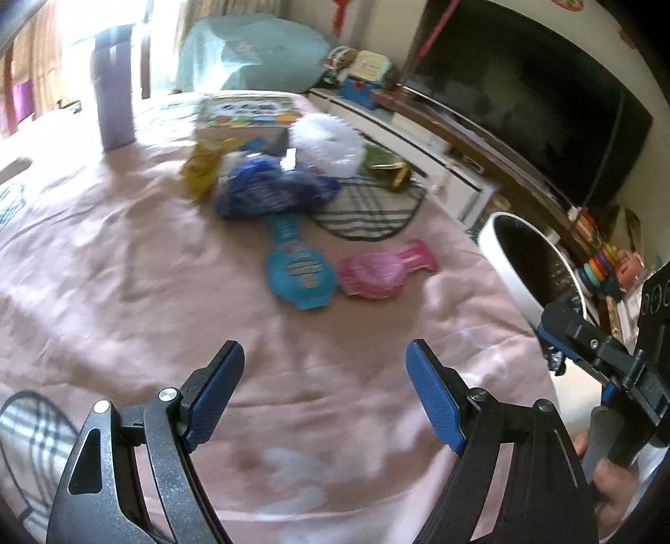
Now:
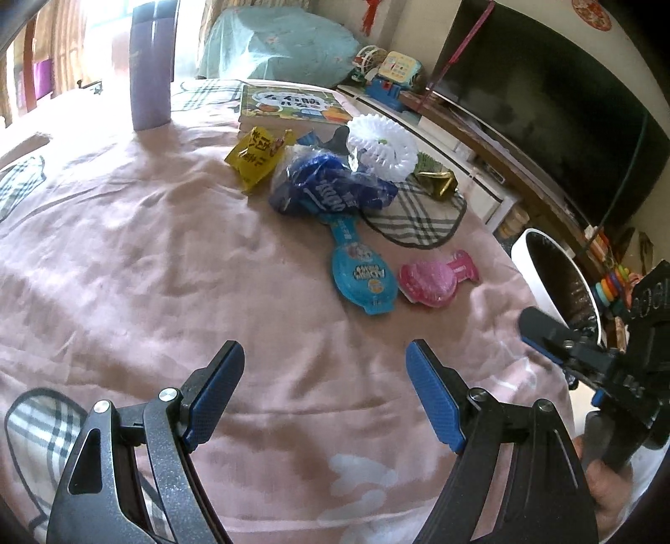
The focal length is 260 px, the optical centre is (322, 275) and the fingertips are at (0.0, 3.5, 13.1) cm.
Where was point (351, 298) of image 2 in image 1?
[283, 294]
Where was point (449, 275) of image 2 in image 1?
[397, 265]
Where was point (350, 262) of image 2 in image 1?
[284, 260]
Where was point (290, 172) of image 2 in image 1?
[227, 179]
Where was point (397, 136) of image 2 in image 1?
[342, 132]
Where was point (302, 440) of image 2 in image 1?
[236, 433]
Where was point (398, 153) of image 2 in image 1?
[344, 149]
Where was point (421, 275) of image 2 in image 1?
[364, 267]
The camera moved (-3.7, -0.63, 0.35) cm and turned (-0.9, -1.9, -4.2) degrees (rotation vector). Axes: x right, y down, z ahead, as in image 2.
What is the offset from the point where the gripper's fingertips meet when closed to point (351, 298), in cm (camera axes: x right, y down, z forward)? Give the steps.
Match in image 1: (283, 294)
Lens distortion: small
Corrected for the turn = (283, 294) rotated by (0.9, 1.9, 4.2) degrees = (291, 287)
Shift in x = 291 - 351 = -60 px
Pixels from centre = 291 - 322 = -31 px
Depth = (focal length * move right - pixels from centre * move ahead) / shift = (260 * (-3.7) - (-31) * 0.35) / (-60) = (-962 - (-10.85)) / (-60) = -951.15 / (-60) = 15.9 cm
Right of the camera = (x - centre x) * depth / focal length = (351 - 322) * 15.9 / 260 = 1.8 cm
Down from the camera = (y - centre y) * depth / focal length = (298 - 275) * 15.9 / 260 = 1.4 cm
From the fingertips = (right, down, depth) - fingertips = (1.8, 1.4, 15.9) - (0.0, 3.5, 13.1) = (1.8, -2.1, 2.8) cm
Is that point where the fingertips would close? no
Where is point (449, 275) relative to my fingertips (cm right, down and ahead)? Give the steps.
Match in image 1: (397, 265)
Lens distortion: too large to triangulate
Estimated depth ~ 19.2 cm
Right of the camera ~ 10.4 cm
Down from the camera ~ 0.0 cm
From the fingertips = (right, down, depth) - fingertips = (10.4, 0.0, 19.2) - (0.0, 3.5, 13.1) = (10.4, -3.5, 6.1) cm
Is that point where the fingertips would close? no
